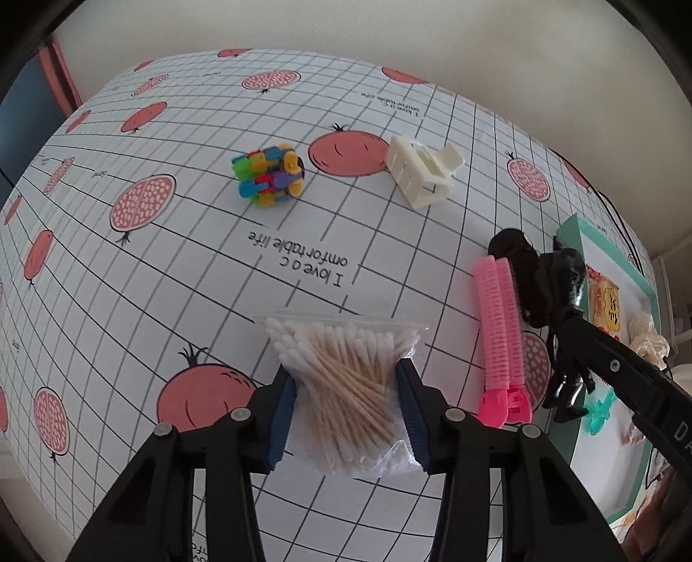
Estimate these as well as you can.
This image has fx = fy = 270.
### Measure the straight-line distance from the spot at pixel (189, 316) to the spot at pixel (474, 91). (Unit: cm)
48.0 centimeters.

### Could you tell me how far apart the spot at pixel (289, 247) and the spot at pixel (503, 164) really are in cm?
23.7 centimeters.

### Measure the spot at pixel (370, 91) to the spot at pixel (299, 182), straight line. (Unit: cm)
19.6 centimeters.

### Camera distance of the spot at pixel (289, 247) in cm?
16.2 centimeters.

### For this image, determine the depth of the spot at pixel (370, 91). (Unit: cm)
23.7 centimeters.

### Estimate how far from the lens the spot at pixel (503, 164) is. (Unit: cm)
21.9 centimeters.

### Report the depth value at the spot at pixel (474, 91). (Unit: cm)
29.2 centimeters.

